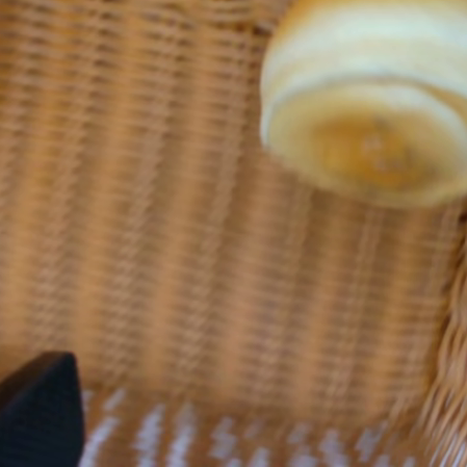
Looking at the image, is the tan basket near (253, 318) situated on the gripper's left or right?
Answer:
left
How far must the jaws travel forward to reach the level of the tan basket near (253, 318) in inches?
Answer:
3.8
